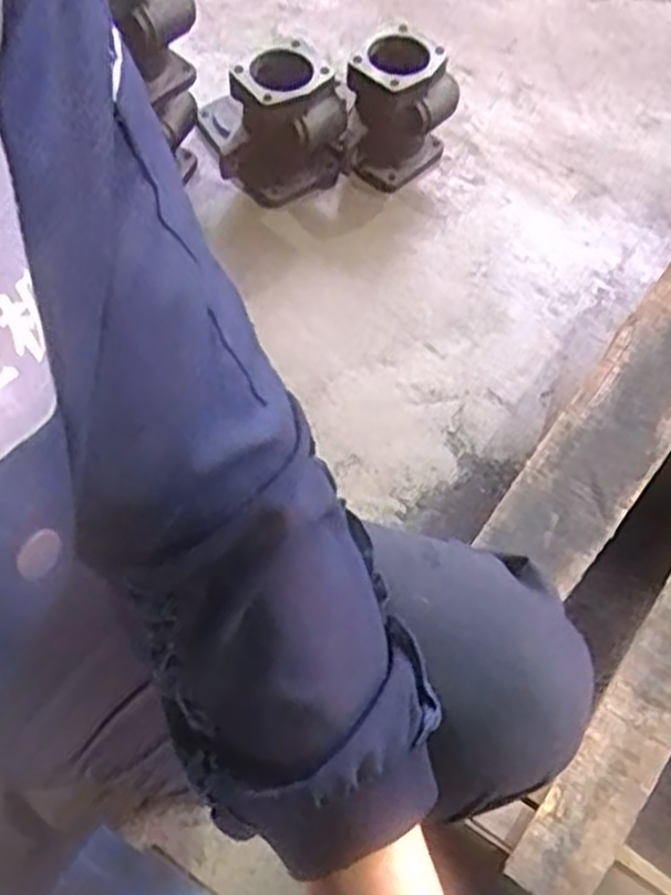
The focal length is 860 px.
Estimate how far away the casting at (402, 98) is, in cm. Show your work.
Edges: (402, 23), (400, 189)
Real size ≈ 20.2 cm
Size in pixels = √((402 - 400)² + (189 - 23)²) = 166 px
Distance from the camera = focal length · real size / size in pixels = 860 · 20.2 / 166 = 104.7 cm
